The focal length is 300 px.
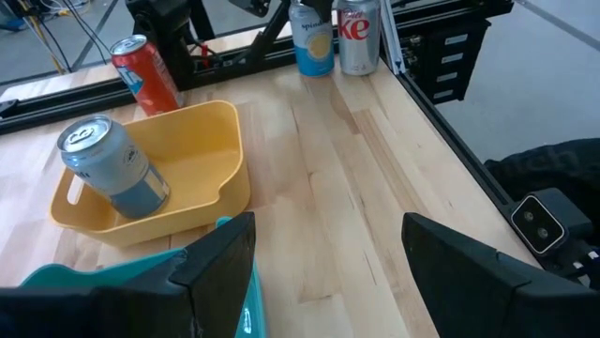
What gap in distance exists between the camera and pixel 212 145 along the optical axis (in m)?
0.42

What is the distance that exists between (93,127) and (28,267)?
0.20m

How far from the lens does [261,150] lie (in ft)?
1.41

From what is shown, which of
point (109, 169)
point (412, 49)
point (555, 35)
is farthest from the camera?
point (555, 35)

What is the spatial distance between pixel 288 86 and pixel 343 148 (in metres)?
0.18

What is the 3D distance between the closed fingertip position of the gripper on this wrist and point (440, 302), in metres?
0.04

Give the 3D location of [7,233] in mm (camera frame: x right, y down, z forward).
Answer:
(-387, 80, 394)

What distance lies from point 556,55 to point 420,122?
2.06 meters

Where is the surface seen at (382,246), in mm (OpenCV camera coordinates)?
(84, 77, 315)

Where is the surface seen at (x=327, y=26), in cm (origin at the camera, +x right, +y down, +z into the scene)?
(3.9, -22.6, 47.1)

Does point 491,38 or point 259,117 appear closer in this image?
point 259,117

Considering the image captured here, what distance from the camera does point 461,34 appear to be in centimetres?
58.8

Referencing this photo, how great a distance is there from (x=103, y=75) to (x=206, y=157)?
380 millimetres

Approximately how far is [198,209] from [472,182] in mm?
309

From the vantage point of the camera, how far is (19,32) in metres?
3.25

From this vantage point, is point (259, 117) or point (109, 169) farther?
point (259, 117)

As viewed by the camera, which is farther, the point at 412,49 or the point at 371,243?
the point at 412,49

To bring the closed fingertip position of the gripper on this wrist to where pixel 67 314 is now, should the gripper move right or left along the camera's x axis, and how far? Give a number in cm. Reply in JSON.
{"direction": "left", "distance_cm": 3.8}

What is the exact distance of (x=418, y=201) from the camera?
1.128 feet

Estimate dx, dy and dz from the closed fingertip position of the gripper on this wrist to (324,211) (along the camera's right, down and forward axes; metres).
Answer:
(0.016, 0.026, 0.243)

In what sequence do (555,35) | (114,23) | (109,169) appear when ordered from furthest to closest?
(114,23)
(555,35)
(109,169)

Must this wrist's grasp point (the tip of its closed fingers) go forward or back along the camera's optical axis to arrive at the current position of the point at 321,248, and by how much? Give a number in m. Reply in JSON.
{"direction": "forward", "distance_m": 0.214}

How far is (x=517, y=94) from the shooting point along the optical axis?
5.401ft

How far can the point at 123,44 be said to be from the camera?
44.0cm

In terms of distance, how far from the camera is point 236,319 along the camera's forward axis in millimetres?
86

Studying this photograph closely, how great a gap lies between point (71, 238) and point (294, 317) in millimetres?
301

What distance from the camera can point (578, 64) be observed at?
5.720ft
